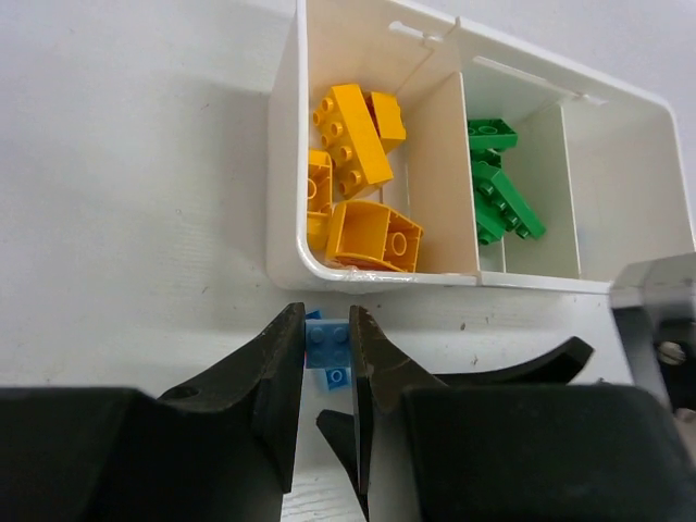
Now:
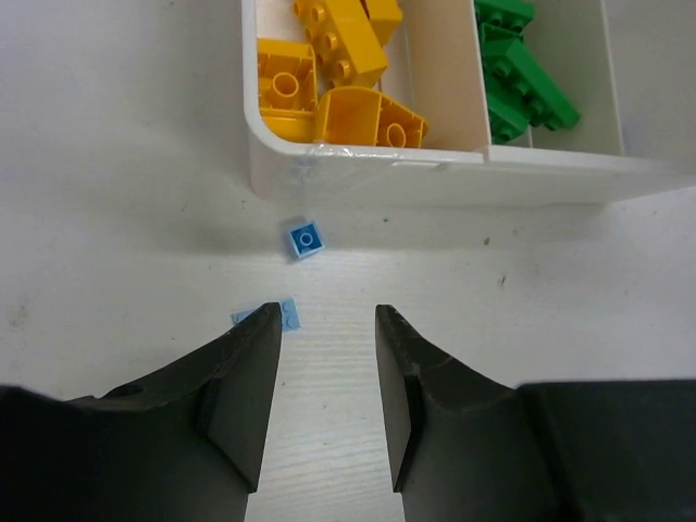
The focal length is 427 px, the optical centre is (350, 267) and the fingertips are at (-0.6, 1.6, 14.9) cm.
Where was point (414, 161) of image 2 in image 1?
[424, 283]
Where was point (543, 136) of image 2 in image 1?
[514, 242]
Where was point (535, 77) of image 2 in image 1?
[511, 198]
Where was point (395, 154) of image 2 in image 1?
[409, 278]
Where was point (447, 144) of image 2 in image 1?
[438, 249]
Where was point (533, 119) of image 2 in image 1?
[507, 228]
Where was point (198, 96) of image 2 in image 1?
[225, 188]
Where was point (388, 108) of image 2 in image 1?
[395, 220]
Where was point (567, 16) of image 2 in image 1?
[537, 145]
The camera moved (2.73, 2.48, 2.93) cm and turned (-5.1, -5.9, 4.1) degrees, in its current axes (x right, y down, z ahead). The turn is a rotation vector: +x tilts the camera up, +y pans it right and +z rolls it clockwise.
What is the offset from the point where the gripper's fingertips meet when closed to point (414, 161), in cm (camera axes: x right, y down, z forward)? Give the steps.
Same point in image 1: (424, 283)
Lens distortion: small
With the camera's turn undone = (424, 283) rotated by (5.1, 5.9, -4.1) degrees = (470, 238)
Disparity in y = 238 − 161 = 77 px
Pixels from centre = 238 − 267 = -29 px
Depth = (focal length × move down − pixels from centre × move ahead) ÷ disparity = (427 × 2.48 − (-29) × 2.93) ÷ 77 = (1058.96 − (-84.97)) ÷ 77 = 1143.93 ÷ 77 = 14.9 cm
Right of the camera = (x − centre x) × depth ÷ focal length = (414 − 350) × 14.9 ÷ 427 = 2.2 cm
Down from the camera = (y − centre y) × depth ÷ focal length = (161 − 267) × 14.9 ÷ 427 = -3.7 cm
Offset = (right, down, depth) − fingertips = (2.2, -3.7, 14.9) − (-0.6, 1.6, 14.9) = (2.8, -5.3, 0.0) cm
Between the fingers? no
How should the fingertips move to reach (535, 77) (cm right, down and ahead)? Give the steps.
Same point in image 1: (511, 198)
Lens distortion: small
With the camera's turn undone = (511, 198) rotated by (5.1, 5.9, -4.1) degrees = (560, 140)
Disparity in y = 140 − 77 = 63 px
Pixels from centre = 140 − 267 = -127 px
Depth = (focal length × move down − pixels from centre × move ahead) ÷ disparity = (427 × 2.48 − (-127) × 2.93) ÷ 63 = (1058.96 − (-372.11)) ÷ 63 = 1431.07 ÷ 63 = 22.7 cm
Right of the camera ≈ 10.0 cm
Down from the camera ≈ -10.2 cm
Offset = (right, down, depth) − fingertips = (10.0, -10.2, 22.7) − (-0.6, 1.6, 14.9) = (10.6, -11.8, 7.8) cm
Between the fingers? no
